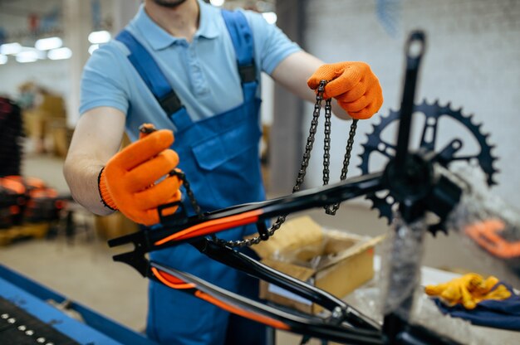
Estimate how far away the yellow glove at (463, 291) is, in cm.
112.2
